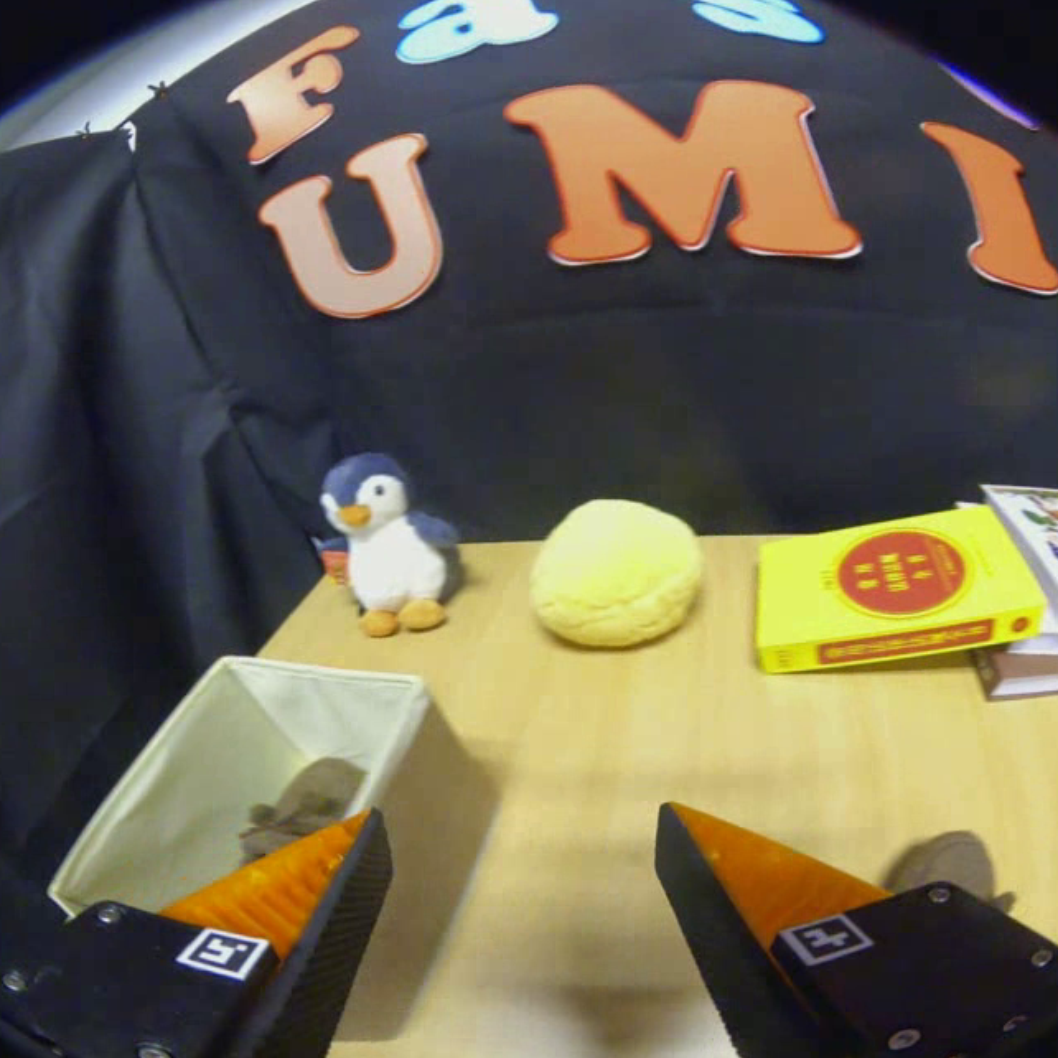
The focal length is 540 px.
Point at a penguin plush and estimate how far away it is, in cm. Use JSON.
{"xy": [388, 549], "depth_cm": 58.5}
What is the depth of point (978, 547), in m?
0.365
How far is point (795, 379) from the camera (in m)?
0.523
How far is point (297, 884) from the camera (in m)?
0.096
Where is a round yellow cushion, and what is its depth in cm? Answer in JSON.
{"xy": [617, 572], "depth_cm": 46.5}
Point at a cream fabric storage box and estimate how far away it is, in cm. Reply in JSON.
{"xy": [223, 775], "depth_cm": 37.0}
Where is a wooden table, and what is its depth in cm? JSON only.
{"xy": [602, 758], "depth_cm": 42.0}
